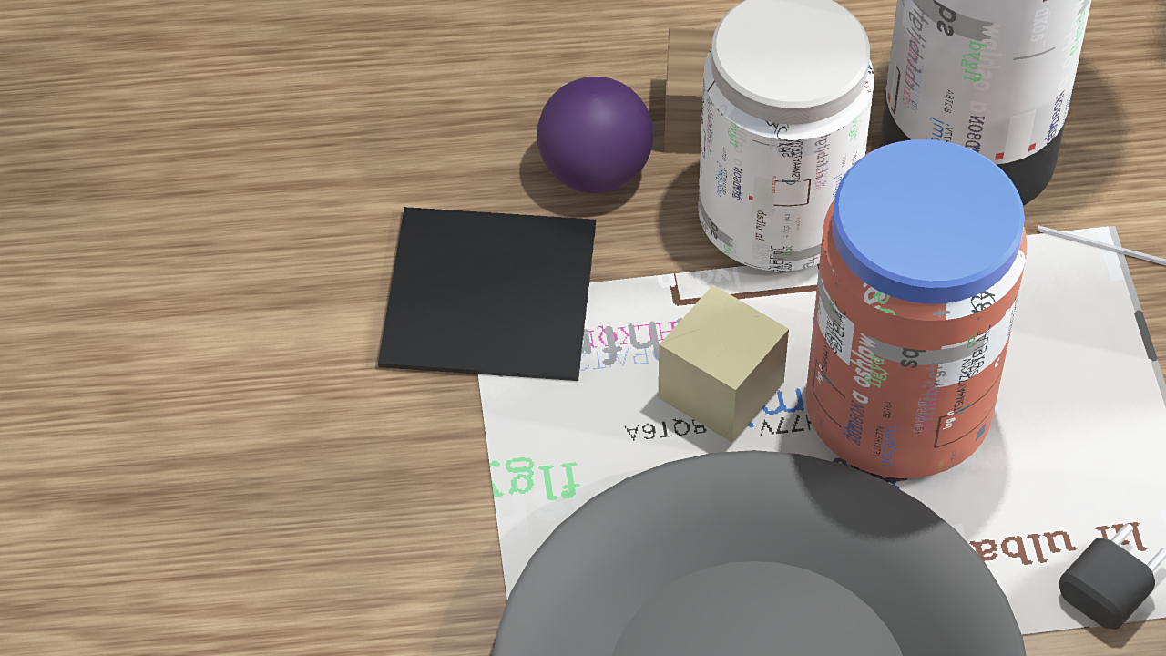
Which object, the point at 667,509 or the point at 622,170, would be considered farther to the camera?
the point at 622,170

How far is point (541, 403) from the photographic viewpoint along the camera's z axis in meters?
1.21

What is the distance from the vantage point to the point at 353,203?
4.223 ft

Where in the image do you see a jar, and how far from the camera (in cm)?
(781, 127), 117.3 cm

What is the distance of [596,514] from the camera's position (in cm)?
115.7

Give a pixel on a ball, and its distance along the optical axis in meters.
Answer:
(595, 134), 1.246 meters

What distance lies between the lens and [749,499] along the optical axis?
1.17 m

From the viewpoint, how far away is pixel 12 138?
4.310 ft

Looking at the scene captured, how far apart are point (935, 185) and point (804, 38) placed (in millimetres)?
118

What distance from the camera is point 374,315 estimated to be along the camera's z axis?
1246 millimetres

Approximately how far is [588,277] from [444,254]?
0.07m

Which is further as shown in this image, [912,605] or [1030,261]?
[1030,261]

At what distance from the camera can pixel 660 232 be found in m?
1.27

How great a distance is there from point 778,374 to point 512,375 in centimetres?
12.4

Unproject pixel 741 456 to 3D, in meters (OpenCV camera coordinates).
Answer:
(0.071, 0.058, 1.173)

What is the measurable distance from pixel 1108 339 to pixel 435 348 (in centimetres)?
31.6

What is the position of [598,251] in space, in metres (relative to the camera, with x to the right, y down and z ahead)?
(0.008, -0.037, 1.268)

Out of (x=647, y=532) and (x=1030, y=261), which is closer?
(x=647, y=532)

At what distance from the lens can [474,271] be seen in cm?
125.6
